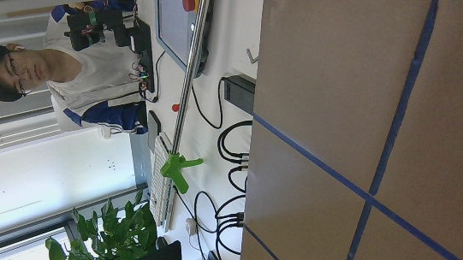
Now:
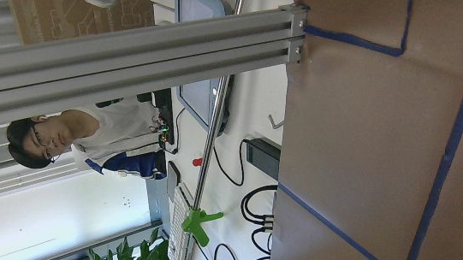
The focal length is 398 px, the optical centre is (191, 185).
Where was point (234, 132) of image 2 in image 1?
[212, 73]
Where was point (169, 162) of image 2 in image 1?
[149, 111]
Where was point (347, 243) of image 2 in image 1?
[318, 167]
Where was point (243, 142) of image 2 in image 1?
[221, 80]
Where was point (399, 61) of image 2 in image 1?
out of view
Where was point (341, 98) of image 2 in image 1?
[314, 12]
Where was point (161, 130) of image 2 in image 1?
[141, 77]
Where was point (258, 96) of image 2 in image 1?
[236, 29]
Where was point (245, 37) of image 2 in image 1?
out of view
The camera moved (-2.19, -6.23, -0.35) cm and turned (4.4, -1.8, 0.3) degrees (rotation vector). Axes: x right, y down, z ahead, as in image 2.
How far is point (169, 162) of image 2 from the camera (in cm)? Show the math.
Same point in image 1: (149, 111)
Lens distortion: small
Corrected for the turn = (149, 111) rotated by (-4.4, 1.8, -0.3) degrees = (162, 143)
Parallax in y = 143 - 162 = -19 px
Pixels from centre = 143 - 185 = -42 px
Depth = (focal length * move down - pixels from centre * move ahead) / parallax = (398 * (-6.23) - (-42) * (-0.35)) / (-19) = (-2479.54 - 14.7) / (-19) = -2494.24 / (-19) = 131.3 cm
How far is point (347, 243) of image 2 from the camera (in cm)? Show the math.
Same point in image 1: (318, 167)
Lens distortion: small
Corrected for the turn = (318, 167) rotated by (-4.4, 1.8, -0.3) degrees = (332, 197)
Parallax in y = 197 - 243 = -46 px
Pixels from centre = 197 - 185 = 12 px
Depth = (focal length * move down - pixels from centre * move ahead) / parallax = (398 * (-6.23) - 12 * (-0.35)) / (-46) = (-2479.54 - (-4.2)) / (-46) = -2475.34 / (-46) = 53.8 cm
